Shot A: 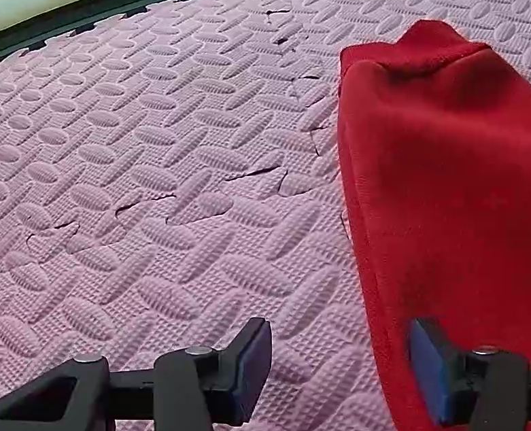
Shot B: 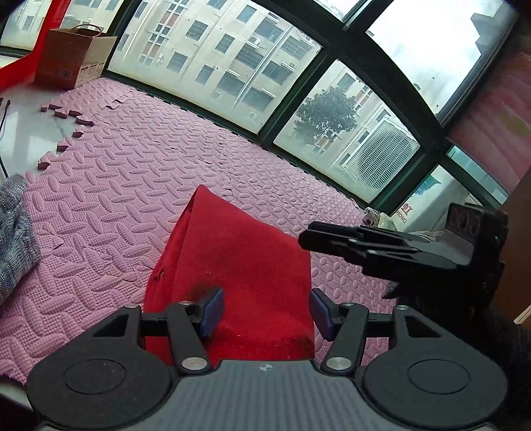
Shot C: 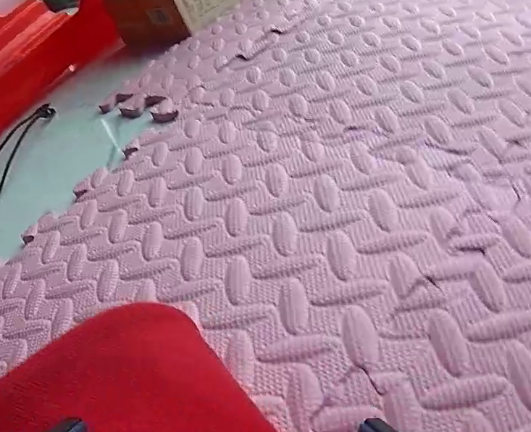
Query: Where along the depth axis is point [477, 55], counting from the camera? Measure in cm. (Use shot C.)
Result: Around 38.4 centimeters.
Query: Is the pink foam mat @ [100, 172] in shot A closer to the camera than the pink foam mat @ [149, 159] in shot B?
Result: Yes.
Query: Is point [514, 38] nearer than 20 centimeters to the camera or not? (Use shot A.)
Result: No.
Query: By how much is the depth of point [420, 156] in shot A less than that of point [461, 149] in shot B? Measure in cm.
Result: 53.3 centimeters.
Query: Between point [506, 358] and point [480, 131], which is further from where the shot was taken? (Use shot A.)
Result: Point [480, 131].
